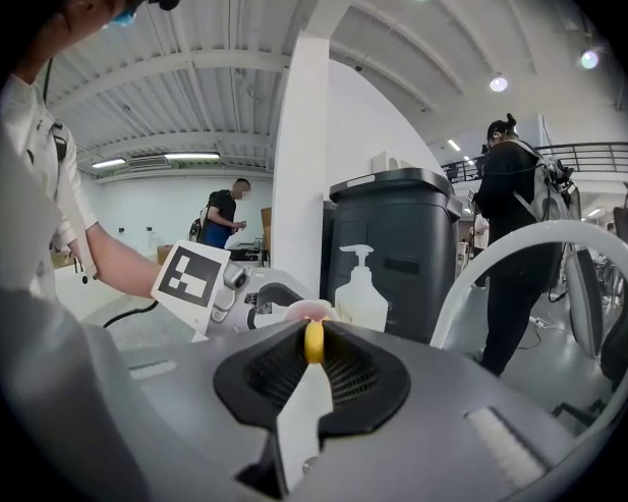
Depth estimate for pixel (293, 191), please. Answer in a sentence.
That's 68.1 cm.
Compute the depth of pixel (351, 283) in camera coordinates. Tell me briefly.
Roughly 27.4 cm from the viewpoint.
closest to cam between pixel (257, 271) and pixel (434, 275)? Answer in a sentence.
Pixel (257, 271) is the nearer one.
